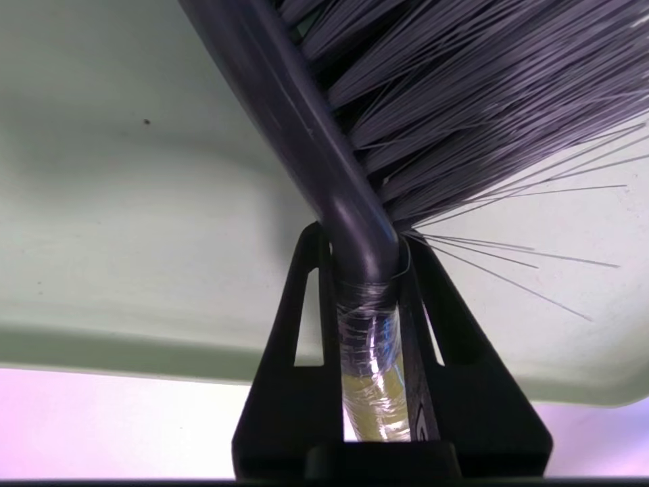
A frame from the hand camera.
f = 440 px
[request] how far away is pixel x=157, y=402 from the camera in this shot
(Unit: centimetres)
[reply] approximately 17.9 centimetres
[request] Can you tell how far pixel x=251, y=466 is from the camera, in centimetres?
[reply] approximately 8.2 centimetres
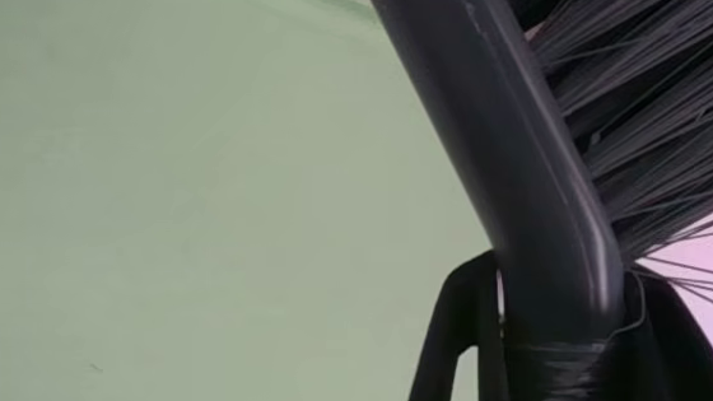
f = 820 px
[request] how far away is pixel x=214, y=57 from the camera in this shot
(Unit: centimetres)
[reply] approximately 37.8 centimetres
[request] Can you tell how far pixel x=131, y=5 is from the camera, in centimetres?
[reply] approximately 35.8 centimetres
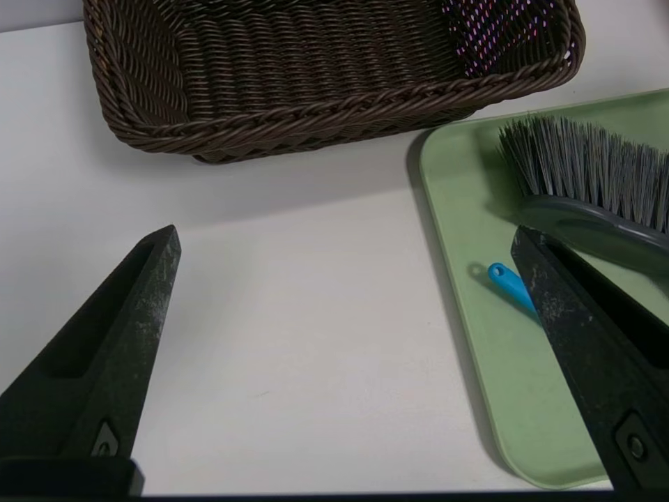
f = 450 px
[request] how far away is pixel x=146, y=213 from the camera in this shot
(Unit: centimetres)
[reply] approximately 34.1 centimetres
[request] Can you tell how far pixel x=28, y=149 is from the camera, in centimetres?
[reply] approximately 35.2 centimetres
